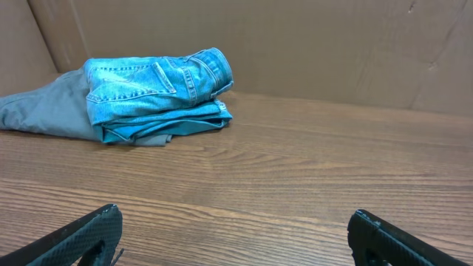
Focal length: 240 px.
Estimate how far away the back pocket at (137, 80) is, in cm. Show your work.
Real span ≈ 12.6 cm
Edges: (90, 85), (168, 78)
Span in pixels = √((168 - 90)² + (85 - 78)²) = 78 px
Depth = focal length · real span / span in pixels = 240 · 12.6 / 78 = 38.8 cm
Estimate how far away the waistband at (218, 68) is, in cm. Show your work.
Real span ≈ 7.5 cm
Edges: (202, 51), (230, 81)
Span in pixels = √((230 - 202)² + (81 - 51)²) = 41 px
Depth = focal length · real span / span in pixels = 240 · 7.5 / 41 = 43.9 cm
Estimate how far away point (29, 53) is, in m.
0.576
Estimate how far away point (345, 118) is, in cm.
53.3
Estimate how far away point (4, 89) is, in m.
0.533
